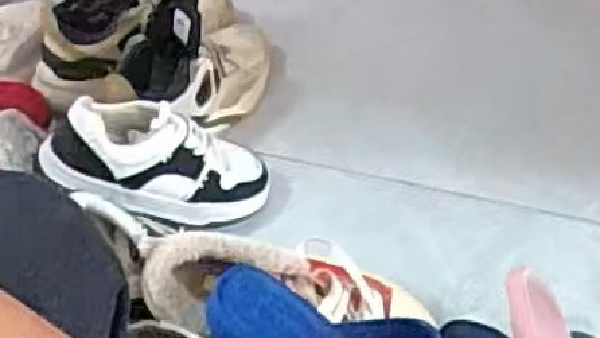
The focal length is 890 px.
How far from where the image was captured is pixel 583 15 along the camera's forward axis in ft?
4.05

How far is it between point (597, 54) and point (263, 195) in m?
0.52

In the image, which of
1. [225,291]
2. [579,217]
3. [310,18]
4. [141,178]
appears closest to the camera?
[225,291]

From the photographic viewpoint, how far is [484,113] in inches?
43.52

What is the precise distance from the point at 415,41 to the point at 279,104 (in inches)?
8.95

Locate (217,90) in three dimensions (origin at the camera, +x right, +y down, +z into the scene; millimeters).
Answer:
(-94, -88, 998)

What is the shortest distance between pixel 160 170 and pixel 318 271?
23.3 centimetres

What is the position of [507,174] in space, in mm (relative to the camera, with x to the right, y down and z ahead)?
(234, 5, 1029)

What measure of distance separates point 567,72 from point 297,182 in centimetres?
40.3

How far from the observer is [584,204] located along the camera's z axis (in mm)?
991

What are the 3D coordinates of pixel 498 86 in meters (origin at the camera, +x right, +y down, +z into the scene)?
(0.249, -0.104, 1.139)

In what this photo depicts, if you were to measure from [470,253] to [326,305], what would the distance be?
0.963 ft

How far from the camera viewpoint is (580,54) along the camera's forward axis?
1183mm

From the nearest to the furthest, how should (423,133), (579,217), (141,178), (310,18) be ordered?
(141,178) < (579,217) < (423,133) < (310,18)

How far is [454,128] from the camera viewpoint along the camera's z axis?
1087mm

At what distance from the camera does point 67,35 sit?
1043mm

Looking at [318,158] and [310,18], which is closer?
[318,158]

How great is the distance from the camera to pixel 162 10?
100.5 centimetres

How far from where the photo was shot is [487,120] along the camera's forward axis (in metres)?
1.10

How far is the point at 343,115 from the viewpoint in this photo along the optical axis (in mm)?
1088

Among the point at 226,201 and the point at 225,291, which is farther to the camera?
the point at 226,201

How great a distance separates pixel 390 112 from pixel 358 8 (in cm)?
20.9
